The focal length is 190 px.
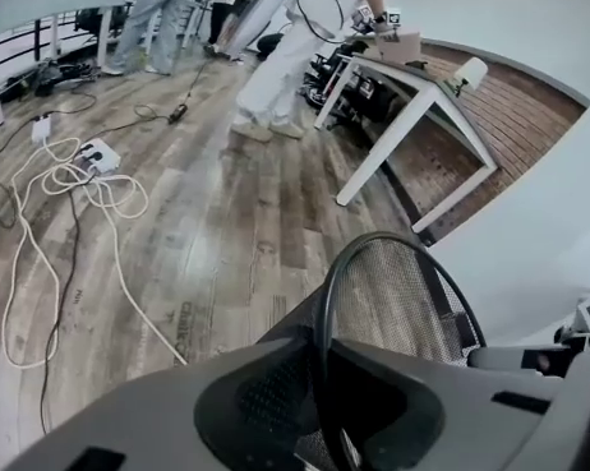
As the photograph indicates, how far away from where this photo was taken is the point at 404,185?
152.2 centimetres

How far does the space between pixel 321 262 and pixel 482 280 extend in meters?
0.828

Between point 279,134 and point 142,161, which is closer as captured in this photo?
point 142,161

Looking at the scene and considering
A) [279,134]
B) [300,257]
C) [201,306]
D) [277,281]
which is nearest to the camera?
[201,306]

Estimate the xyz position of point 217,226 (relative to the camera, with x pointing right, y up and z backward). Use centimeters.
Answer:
(-26.4, 3.2, -64.2)

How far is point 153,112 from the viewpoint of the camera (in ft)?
2.918

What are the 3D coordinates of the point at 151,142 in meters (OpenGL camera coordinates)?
(-0.671, 0.436, -0.749)

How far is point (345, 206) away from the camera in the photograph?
3.494 ft

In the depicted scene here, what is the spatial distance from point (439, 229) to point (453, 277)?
1.428ft

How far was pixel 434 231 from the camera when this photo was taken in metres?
1.166

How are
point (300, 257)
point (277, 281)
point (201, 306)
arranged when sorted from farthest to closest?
point (300, 257) → point (277, 281) → point (201, 306)

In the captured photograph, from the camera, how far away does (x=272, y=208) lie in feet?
2.639

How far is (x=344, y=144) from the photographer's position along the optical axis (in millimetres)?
1776

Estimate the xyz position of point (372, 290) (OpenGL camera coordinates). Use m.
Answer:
(0.327, -0.234, -0.757)

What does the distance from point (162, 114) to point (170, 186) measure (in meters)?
0.662

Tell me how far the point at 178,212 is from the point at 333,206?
731 mm

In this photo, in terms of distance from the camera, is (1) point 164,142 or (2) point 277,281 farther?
(1) point 164,142

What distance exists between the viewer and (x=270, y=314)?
0.530 metres

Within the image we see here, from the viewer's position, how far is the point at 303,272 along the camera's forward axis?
669mm

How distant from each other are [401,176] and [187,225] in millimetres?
1716

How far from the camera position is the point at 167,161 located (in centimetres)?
72.2

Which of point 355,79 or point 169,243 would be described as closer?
point 169,243

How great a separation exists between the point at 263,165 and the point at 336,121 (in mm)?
1463
